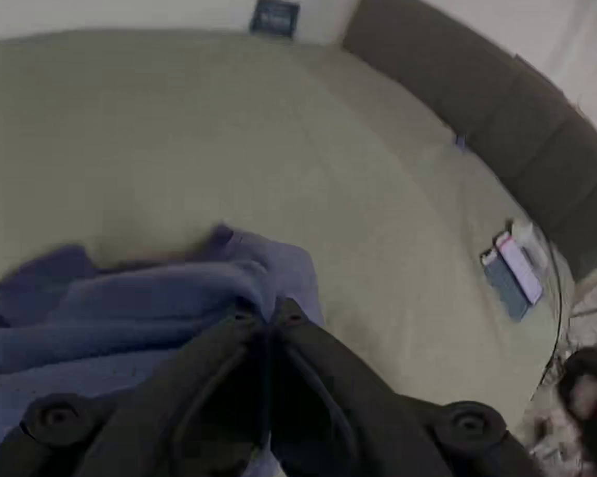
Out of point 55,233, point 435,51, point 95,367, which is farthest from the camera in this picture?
point 435,51

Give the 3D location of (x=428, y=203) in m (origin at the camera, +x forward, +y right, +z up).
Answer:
(0.477, 0.225, 0.052)

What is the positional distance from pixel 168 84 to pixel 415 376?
1.841 ft

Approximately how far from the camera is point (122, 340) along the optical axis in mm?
174

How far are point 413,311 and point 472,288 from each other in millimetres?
141

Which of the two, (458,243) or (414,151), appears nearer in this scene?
(458,243)

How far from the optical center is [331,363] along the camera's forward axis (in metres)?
0.078

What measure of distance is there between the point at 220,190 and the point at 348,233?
167 mm

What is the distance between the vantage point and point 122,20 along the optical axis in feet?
1.784

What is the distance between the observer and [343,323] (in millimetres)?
302

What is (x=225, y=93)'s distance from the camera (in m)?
0.461

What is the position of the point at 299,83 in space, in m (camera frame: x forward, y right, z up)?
(0.579, 0.007, 0.335)

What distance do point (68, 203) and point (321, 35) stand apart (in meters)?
1.084

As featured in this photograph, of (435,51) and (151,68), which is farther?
(435,51)

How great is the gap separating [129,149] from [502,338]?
59.2 cm

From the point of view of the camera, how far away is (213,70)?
49.8 centimetres

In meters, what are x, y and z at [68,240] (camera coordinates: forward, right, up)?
(0.224, -0.217, -0.013)

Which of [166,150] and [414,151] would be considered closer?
[166,150]

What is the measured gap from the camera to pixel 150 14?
578 millimetres

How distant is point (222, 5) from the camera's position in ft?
2.205

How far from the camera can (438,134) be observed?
642 mm

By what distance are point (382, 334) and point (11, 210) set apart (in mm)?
417

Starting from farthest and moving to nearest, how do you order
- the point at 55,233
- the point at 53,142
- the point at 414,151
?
the point at 414,151 > the point at 53,142 > the point at 55,233
